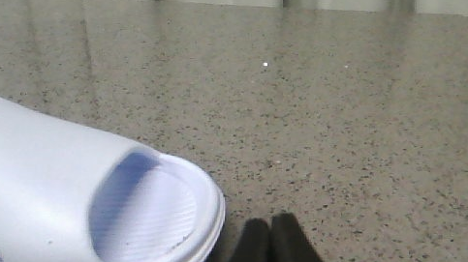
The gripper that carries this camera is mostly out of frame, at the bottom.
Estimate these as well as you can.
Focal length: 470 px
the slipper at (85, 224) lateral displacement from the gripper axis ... Left 6.7 centimeters.
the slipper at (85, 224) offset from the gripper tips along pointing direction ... 5.1 centimeters.
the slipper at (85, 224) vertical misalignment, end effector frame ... Down 2.4 centimeters.
